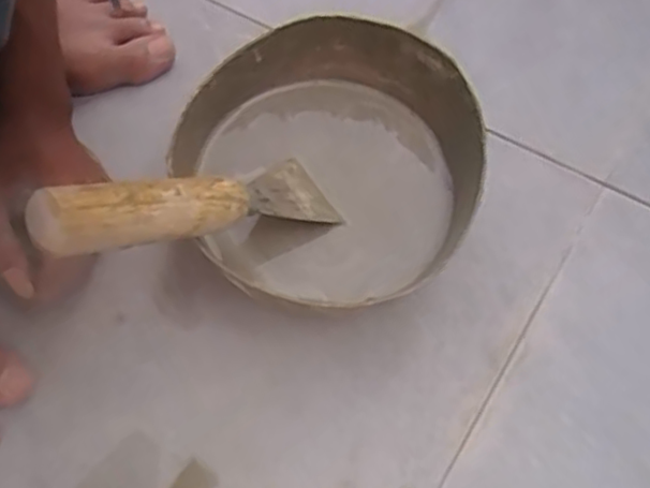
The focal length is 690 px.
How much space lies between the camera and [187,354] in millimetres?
418

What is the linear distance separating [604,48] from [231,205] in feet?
1.02

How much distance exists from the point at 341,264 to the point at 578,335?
150mm

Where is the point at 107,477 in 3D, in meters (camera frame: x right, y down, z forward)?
(-0.127, 0.136, 0.387)

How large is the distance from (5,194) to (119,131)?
0.398 ft

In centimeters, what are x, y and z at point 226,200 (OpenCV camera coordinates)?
(-5.4, -2.3, 37.1)

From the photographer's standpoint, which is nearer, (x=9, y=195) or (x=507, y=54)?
(x=9, y=195)

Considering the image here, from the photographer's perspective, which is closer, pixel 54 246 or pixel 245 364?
pixel 54 246

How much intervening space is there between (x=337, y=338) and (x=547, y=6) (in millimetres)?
306

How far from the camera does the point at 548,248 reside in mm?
460

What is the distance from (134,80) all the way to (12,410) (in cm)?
24.7

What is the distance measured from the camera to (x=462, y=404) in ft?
1.37

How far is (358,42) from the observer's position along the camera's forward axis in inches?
17.85

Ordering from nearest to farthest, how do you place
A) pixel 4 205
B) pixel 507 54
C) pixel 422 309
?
1. pixel 4 205
2. pixel 422 309
3. pixel 507 54

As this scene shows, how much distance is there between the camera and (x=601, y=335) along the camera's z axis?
435 millimetres

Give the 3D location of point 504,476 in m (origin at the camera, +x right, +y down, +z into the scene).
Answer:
(0.100, 0.132, 0.398)

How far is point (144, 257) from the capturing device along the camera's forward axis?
1.494 ft

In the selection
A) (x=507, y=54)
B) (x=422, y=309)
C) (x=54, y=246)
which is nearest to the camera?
(x=54, y=246)

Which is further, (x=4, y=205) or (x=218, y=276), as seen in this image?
(x=218, y=276)

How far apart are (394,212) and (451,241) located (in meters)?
0.06

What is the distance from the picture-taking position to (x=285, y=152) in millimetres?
456

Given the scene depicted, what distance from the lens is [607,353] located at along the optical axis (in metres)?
0.43

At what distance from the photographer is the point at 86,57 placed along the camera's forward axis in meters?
0.49
